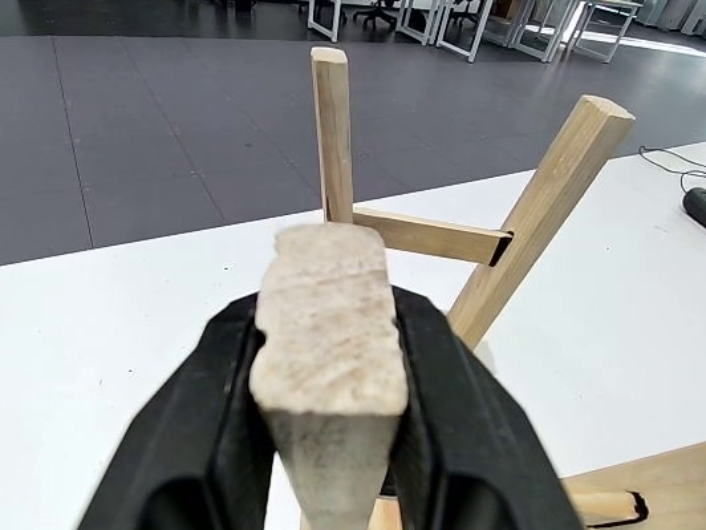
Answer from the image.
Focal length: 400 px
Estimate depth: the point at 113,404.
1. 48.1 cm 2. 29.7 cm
2
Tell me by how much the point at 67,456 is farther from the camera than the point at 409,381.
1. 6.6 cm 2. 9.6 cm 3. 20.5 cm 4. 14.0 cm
3
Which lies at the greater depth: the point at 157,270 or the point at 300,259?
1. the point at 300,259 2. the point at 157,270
2
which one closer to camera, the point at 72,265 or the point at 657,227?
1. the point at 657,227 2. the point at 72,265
2
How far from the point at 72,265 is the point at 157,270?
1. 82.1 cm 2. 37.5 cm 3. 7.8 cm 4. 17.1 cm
3
